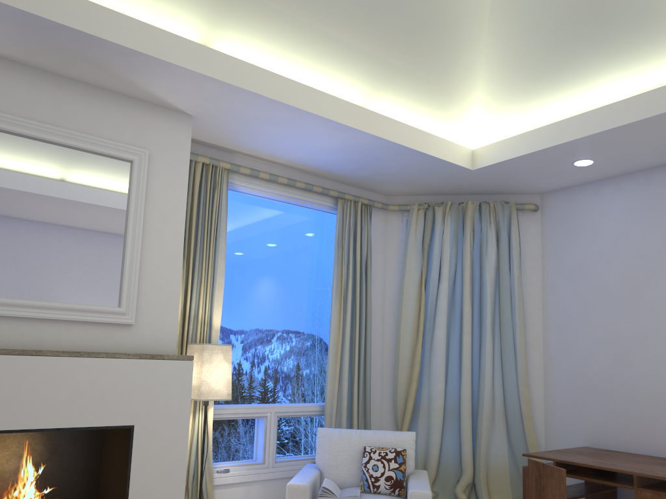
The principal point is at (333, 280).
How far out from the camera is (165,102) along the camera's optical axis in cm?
316

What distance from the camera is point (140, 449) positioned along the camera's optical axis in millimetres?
2865

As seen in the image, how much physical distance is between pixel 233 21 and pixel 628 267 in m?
3.00

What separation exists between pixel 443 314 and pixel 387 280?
54cm

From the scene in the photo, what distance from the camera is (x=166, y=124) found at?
321cm

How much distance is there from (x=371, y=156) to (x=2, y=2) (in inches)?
88.4

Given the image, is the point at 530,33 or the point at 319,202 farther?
the point at 319,202

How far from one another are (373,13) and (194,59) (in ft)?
3.34

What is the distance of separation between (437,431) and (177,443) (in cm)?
208

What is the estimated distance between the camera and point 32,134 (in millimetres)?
2748

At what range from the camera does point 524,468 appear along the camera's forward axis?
3.56 meters

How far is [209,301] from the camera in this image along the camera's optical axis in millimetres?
3624

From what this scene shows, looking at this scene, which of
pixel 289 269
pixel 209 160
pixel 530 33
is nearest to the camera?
pixel 530 33

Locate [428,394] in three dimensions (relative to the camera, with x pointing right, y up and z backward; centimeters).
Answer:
(73, -87, -438)

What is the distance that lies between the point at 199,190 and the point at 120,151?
720mm

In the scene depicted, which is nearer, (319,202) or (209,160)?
(209,160)

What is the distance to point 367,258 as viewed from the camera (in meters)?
4.47

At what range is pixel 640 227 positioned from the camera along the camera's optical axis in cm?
392

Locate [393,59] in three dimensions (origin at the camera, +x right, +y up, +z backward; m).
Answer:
(0.36, 1.30, -3.40)

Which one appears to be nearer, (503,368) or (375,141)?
(375,141)

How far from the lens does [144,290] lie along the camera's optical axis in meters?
3.05

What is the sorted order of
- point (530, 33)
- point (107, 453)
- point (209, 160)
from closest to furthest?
point (107, 453)
point (530, 33)
point (209, 160)

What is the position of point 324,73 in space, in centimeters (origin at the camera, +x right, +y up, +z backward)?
(-5, 120, -333)
